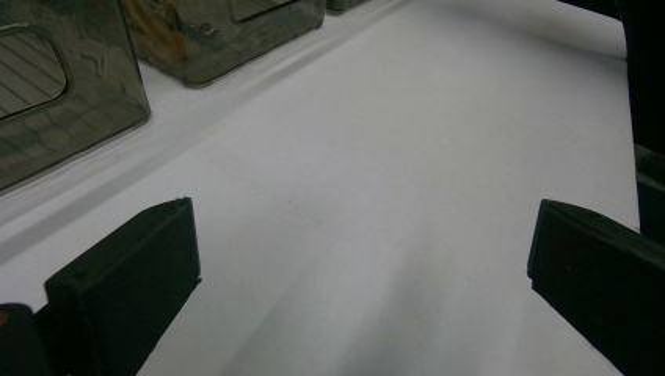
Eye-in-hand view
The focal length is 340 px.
**Question:** Roughly how far is the point at x=294, y=173 from the point at x=399, y=155 in the actual scene?
**Answer:** About 6.5 centimetres

**Question:** Which has the lower depth value, the point at x=127, y=108 or the point at x=573, y=262?
**Answer:** The point at x=573, y=262

**Question:** When you look at this photo, can you tell me which of the two, the point at x=77, y=210 or the point at x=135, y=285, is positioned farther away from the camera that took it?
**Answer:** The point at x=77, y=210

**Question:** Depth estimate for the point at x=399, y=155, please.
**Answer:** About 20.3 centimetres

**Question:** What distance separates the point at x=294, y=173 from the camera?
**Answer:** About 18.0 centimetres

**Question:** how far the point at x=135, y=285 from the point at x=210, y=199
**Answer:** About 10.3 centimetres

